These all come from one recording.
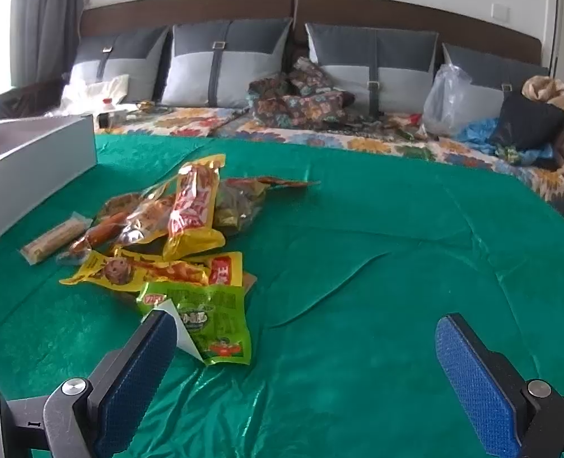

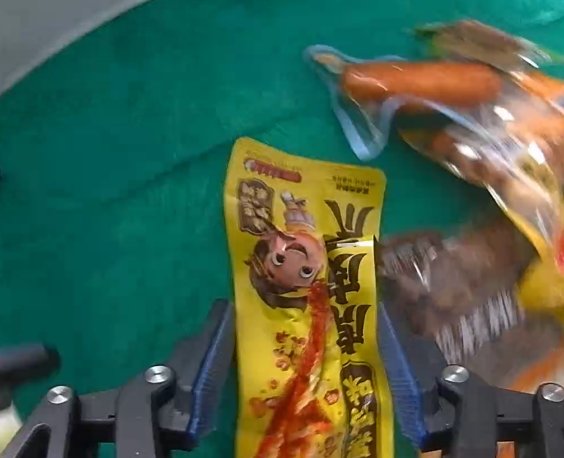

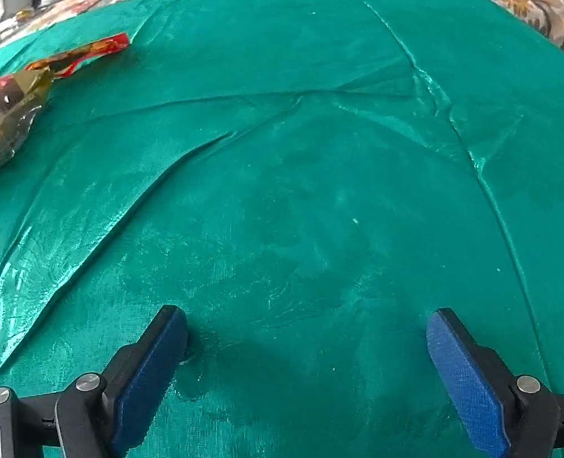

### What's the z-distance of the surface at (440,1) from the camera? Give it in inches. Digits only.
13.2

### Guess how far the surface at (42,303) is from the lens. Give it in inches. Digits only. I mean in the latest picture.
5.0

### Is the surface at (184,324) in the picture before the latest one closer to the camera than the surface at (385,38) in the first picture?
yep

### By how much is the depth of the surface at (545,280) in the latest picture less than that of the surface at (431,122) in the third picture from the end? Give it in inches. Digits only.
44.3

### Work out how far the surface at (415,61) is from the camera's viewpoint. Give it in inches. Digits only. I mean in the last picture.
8.9

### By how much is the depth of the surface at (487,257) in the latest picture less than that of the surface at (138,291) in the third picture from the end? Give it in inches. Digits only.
5.8

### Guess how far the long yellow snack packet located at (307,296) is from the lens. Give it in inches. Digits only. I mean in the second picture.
4.5

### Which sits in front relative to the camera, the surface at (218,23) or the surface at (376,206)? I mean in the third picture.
surface at (376,206)

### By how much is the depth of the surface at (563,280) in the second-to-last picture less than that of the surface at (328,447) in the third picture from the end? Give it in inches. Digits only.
3.2

